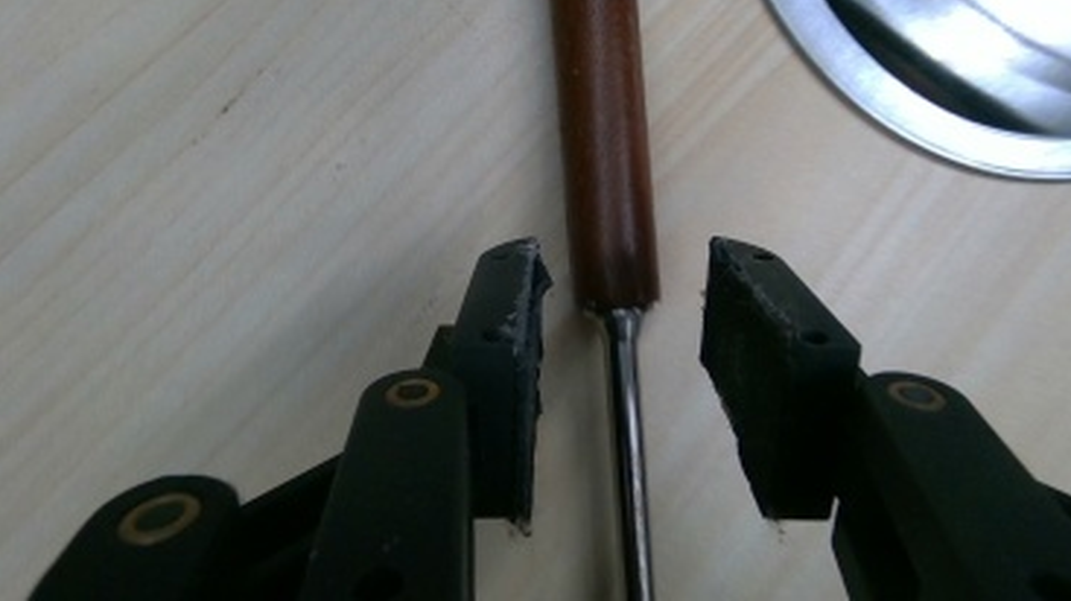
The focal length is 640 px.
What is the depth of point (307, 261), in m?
0.133
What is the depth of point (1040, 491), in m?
0.055
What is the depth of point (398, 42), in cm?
13.5
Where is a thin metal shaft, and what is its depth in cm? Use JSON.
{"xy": [623, 319], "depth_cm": 12.7}
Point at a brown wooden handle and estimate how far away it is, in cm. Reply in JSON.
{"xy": [614, 258], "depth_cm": 12.6}
